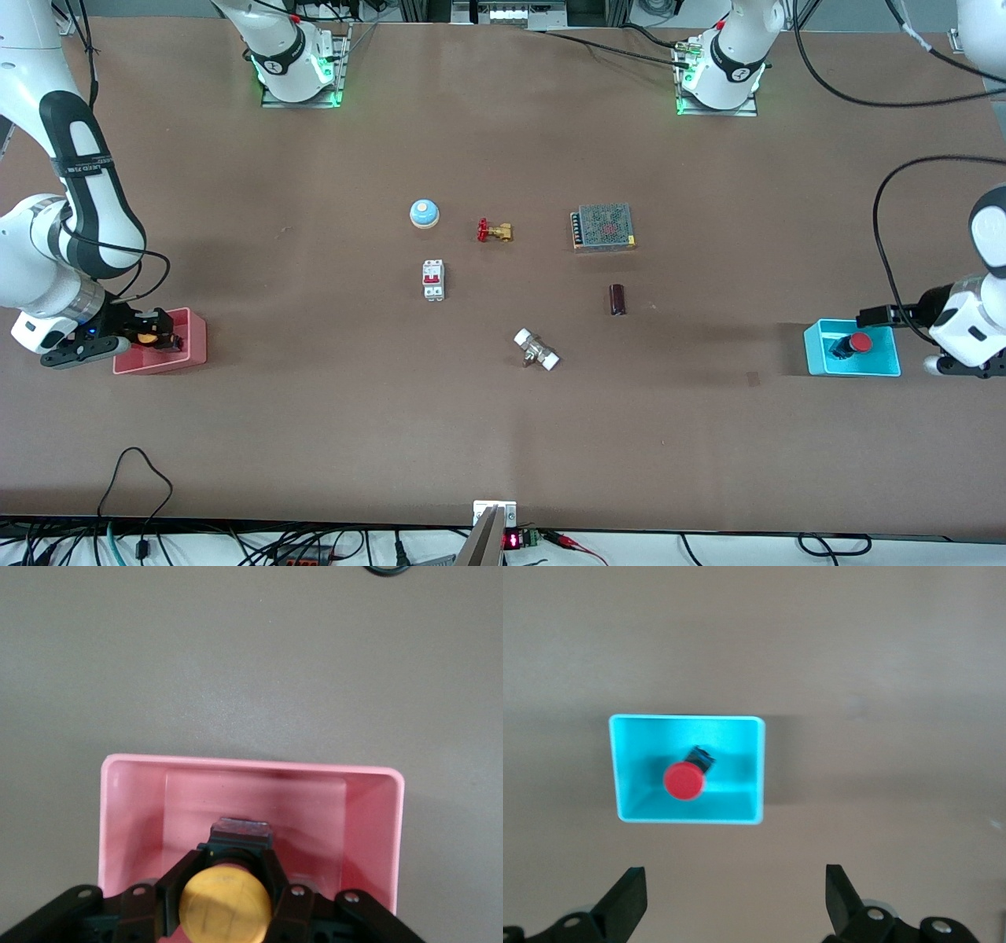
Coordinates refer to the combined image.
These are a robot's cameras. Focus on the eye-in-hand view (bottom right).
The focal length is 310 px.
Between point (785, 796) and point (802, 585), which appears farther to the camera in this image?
point (785, 796)

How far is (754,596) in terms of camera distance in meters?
0.324

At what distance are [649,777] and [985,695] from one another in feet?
1.328

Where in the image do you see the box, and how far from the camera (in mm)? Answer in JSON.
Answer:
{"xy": [759, 769], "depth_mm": 307}

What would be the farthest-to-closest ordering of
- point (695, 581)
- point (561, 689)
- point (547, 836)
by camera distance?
point (547, 836)
point (561, 689)
point (695, 581)

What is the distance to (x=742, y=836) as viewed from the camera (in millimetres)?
387

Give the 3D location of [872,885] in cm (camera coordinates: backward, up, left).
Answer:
(-40.6, -17.2, -15.5)

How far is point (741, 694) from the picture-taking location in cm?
34.7

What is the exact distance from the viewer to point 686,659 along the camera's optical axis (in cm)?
33.8

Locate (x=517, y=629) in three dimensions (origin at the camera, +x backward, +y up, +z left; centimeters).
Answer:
(-32.8, 14.0, 25.9)

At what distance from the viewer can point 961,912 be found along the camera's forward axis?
0.417 m

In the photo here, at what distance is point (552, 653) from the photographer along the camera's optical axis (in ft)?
1.095

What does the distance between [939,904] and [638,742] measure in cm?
44.5

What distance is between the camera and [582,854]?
1.279 ft

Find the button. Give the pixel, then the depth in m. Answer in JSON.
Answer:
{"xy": [685, 781], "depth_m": 0.287}

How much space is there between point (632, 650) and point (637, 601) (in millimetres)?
51

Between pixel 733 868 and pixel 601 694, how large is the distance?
266 mm

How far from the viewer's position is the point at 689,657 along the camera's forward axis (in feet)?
1.106

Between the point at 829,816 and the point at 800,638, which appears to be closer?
the point at 800,638
